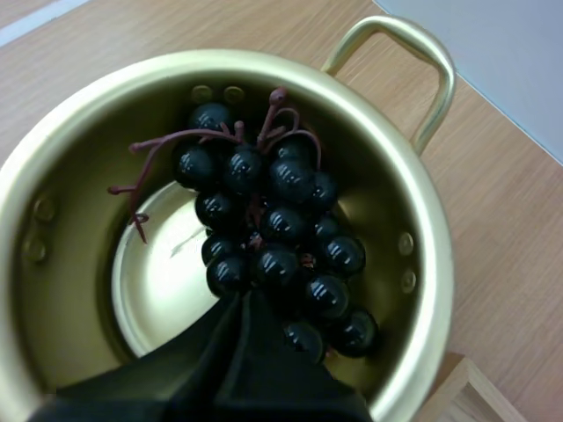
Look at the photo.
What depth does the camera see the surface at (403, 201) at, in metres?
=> ~0.127 m
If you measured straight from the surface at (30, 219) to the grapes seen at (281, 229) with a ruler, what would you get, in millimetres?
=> ~89 mm
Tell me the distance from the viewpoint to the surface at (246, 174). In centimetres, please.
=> ~13.0 cm
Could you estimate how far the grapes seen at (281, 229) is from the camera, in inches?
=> ~5.0 in
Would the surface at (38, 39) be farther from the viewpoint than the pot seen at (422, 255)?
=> Yes
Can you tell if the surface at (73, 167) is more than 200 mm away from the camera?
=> No
